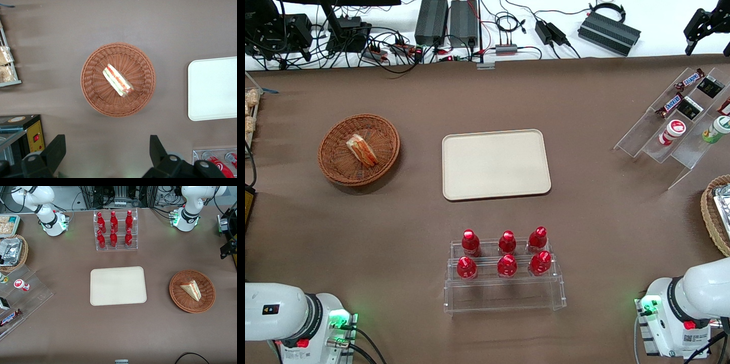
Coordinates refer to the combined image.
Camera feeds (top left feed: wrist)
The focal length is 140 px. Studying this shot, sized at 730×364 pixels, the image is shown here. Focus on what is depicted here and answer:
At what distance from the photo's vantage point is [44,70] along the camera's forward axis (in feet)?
2.02

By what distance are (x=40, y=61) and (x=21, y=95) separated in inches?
6.99

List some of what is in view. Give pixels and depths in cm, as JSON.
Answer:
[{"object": "sandwich", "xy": [117, 80], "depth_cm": 51.3}, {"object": "reddish-brown wicker basket", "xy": [93, 96], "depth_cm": 60.3}, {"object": "cream tray", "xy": [213, 89], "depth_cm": 61.8}]

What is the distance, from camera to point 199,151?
671 millimetres

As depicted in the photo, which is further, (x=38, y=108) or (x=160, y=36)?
(x=38, y=108)

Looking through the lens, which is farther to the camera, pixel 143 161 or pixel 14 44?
pixel 143 161

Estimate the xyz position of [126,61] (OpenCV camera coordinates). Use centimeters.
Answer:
(2.8, -11.8, 58.9)

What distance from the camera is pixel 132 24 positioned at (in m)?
0.57

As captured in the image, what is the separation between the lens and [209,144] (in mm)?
666

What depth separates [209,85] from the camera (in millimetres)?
614

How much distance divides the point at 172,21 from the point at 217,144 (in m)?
0.59

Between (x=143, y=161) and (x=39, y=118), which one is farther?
(x=143, y=161)

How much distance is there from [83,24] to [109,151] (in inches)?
22.45

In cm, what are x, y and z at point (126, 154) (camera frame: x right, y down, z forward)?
(3.3, 30.2, 68.0)

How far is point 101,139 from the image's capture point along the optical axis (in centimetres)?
66.8

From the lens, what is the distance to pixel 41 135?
64.5cm

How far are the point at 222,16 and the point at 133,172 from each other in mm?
780

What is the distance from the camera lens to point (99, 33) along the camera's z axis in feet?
1.91
